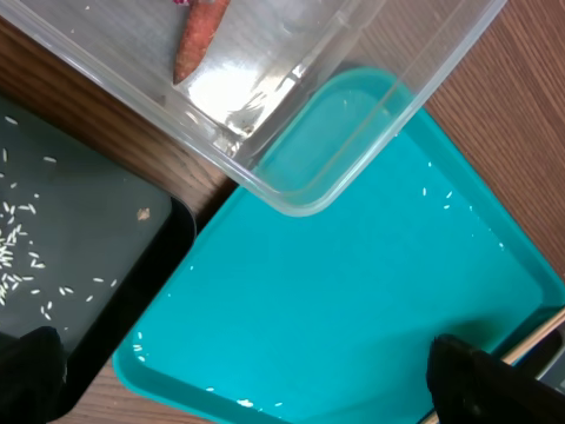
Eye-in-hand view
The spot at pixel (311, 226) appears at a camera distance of 30.4 cm.
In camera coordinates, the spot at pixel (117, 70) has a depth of 21.1 cm.
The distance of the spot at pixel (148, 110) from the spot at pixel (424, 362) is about 38.1 cm.
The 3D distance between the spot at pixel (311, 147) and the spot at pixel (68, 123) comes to 15.8 cm.
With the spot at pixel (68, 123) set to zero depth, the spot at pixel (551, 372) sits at 23.1 cm.
